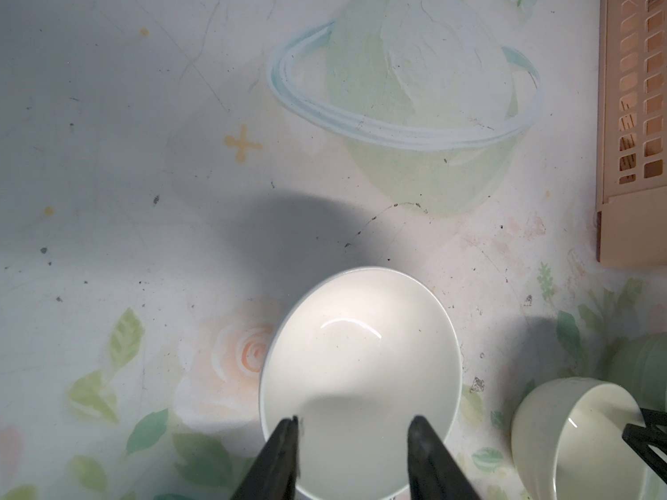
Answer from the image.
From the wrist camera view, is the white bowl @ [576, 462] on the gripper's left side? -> No.
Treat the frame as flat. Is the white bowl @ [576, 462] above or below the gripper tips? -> Below.
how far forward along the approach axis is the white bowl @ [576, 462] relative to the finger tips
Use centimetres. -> 10.2 centimetres.
